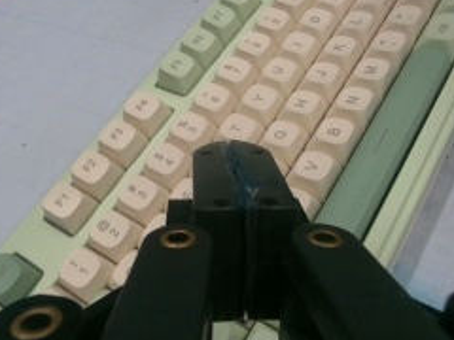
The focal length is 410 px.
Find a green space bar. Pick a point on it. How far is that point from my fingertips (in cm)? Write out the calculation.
Where the fingertips would meet: at (224, 186), depth ≈ 10.8 cm
Green space bar: at (360, 189), depth ≈ 15.3 cm
Ahead = object depth - fingertip depth = 15.3 - 10.8 = 4.5 cm
Right of the fingertips ≈ 5.3 cm
Down from the fingertips ≈ -0.1 cm
Distance = √(ahead² + right² + down²) = √(4.5² + 5.3² + (-0.1)²) = 7.0 cm
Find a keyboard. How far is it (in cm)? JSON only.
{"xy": [324, 67], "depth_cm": 18.5}
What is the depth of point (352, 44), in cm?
18.9
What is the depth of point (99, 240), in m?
0.161
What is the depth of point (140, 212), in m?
0.165
